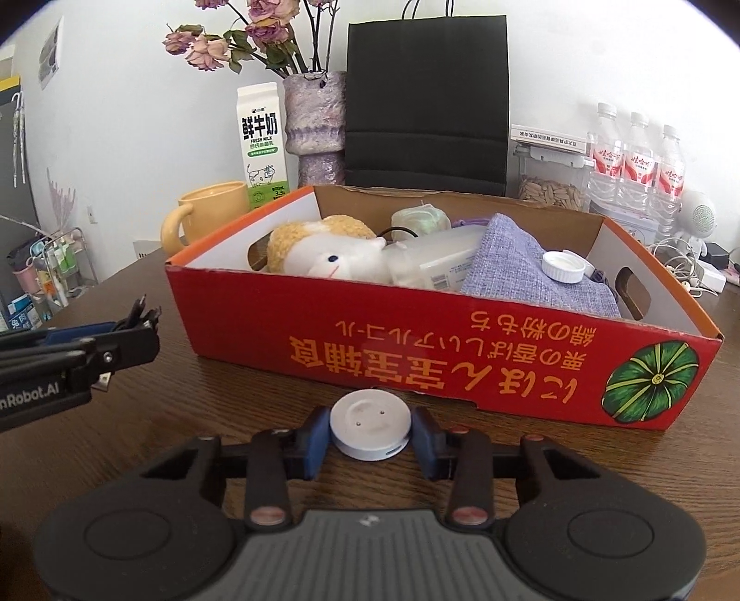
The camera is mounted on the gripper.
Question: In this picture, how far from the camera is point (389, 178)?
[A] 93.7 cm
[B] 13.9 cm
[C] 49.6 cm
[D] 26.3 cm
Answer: C

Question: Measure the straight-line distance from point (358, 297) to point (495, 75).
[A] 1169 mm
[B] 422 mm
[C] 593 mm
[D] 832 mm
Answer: B

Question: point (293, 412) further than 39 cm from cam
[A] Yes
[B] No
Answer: B

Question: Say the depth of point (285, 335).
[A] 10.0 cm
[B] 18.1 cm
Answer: B

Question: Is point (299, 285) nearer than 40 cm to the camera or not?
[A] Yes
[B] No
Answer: A

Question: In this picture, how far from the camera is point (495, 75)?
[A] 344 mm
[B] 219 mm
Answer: A

